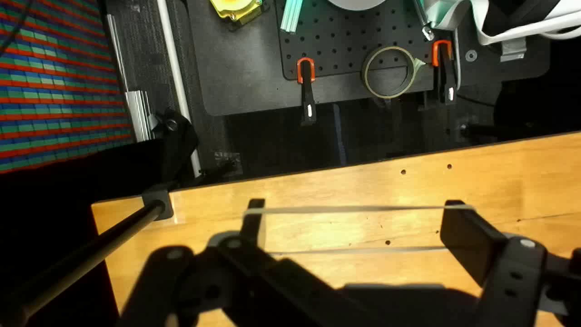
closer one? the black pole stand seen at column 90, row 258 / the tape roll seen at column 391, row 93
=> The black pole stand.
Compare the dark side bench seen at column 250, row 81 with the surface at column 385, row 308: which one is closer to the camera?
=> The surface at column 385, row 308.
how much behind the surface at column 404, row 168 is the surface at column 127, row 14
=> 861 mm.
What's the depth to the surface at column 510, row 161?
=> 592 mm.
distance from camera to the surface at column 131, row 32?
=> 1468 mm.
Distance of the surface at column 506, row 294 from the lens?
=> 84 mm.
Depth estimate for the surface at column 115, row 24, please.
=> 1459 mm.
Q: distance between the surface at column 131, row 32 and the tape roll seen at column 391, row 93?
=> 1340 mm.
